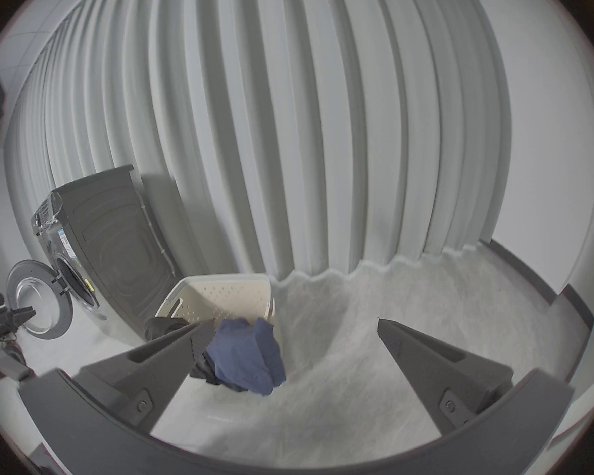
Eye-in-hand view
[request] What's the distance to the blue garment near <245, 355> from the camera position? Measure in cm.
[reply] about 35.2 centimeters
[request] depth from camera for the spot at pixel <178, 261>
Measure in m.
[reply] about 0.932 meters
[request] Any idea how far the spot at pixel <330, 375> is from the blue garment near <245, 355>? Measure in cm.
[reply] about 39.4 centimeters
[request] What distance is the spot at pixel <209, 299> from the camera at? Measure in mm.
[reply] about 649 millimeters
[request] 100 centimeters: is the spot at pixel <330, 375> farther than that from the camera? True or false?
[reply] false
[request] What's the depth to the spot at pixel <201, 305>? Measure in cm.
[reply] about 64.4 centimeters
